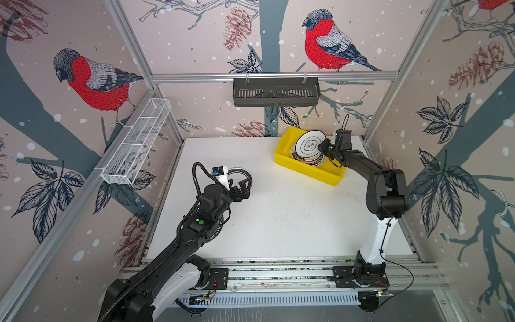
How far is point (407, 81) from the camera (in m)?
0.960
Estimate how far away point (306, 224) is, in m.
0.892
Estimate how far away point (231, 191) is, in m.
0.702
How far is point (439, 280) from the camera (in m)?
0.744
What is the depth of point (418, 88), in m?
0.990
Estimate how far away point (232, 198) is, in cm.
70.0
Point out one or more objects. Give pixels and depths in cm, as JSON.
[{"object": "aluminium mounting rail", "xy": [279, 275], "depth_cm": 76.3}]
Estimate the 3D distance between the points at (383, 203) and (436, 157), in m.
0.414
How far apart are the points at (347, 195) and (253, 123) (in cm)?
67.6
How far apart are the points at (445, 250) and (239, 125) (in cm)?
111.9
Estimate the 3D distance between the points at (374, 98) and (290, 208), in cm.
76.4
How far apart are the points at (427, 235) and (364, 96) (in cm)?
72.2
